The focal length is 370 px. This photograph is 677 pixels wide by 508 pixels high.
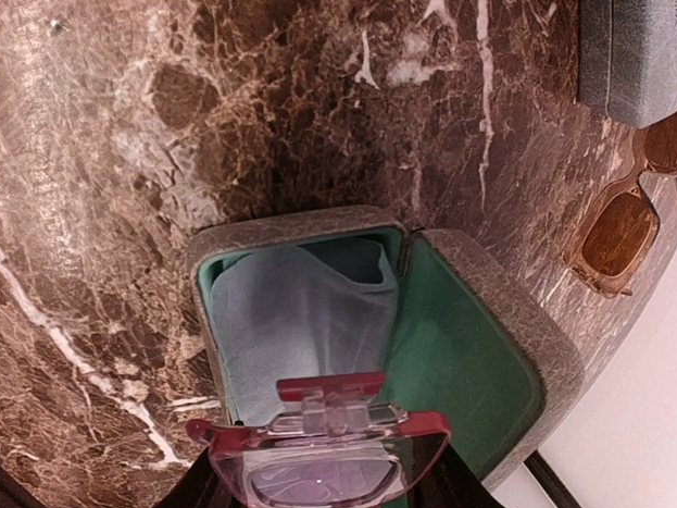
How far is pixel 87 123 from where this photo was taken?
7.4 cm

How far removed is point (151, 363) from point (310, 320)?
6.4 cm

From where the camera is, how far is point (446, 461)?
6.8cm

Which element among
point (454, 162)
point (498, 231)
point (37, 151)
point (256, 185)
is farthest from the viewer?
point (498, 231)

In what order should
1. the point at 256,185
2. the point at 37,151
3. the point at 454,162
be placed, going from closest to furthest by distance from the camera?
the point at 37,151, the point at 256,185, the point at 454,162

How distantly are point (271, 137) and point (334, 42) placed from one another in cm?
3.1

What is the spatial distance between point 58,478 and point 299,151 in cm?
20.5

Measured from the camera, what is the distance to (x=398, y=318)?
121 millimetres

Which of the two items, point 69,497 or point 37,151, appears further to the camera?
point 69,497

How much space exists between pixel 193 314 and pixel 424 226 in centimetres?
8.9

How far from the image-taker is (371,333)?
0.12 metres

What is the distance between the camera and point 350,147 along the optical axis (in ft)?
0.36

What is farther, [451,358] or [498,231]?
[498,231]

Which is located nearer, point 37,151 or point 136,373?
point 37,151

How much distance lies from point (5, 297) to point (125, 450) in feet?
0.33

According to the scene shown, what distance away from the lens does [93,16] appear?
6.1cm

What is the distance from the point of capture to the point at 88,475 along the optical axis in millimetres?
142

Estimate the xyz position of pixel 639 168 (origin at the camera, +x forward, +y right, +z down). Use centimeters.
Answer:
(16.7, 17.8, -5.0)

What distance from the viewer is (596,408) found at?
20.96 inches

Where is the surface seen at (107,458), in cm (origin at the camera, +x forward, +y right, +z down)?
(13.9, -11.3, 10.1)

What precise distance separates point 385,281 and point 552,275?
0.16m

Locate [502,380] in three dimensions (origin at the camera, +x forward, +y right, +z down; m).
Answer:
(0.073, 0.036, 0.027)

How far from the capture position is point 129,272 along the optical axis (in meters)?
0.10
